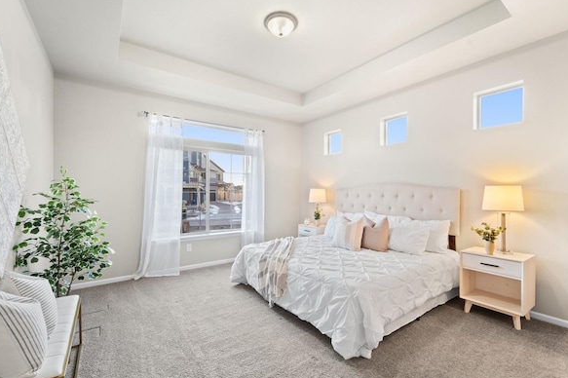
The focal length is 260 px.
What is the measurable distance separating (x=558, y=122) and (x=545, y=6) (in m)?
1.06

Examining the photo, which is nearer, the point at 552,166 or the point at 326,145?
the point at 552,166

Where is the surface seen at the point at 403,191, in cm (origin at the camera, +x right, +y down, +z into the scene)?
(168, 4, 370)

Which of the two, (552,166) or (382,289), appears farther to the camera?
(552,166)

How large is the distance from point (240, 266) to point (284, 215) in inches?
82.7

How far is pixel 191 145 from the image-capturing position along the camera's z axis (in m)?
4.34

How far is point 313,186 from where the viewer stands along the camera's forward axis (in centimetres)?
537

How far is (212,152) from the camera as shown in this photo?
15.2 feet

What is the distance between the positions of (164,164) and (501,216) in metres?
4.31

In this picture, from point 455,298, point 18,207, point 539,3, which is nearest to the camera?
point 18,207

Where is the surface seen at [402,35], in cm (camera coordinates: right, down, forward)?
(129, -166, 288)

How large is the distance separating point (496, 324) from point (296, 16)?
3.50m

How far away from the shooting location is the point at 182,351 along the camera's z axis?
207 cm

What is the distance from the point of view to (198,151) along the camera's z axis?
4.49 meters

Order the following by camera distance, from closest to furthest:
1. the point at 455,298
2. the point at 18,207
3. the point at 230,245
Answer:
the point at 18,207
the point at 455,298
the point at 230,245

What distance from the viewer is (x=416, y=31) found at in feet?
9.24

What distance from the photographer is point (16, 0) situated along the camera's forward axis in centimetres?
192

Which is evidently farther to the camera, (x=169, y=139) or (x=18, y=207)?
(x=169, y=139)

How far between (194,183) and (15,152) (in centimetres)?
275

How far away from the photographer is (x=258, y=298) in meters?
3.07

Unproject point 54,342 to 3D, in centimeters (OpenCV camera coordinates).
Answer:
(-125, 84, 141)

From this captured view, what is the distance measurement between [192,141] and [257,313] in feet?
9.55

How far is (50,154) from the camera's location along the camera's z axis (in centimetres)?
309
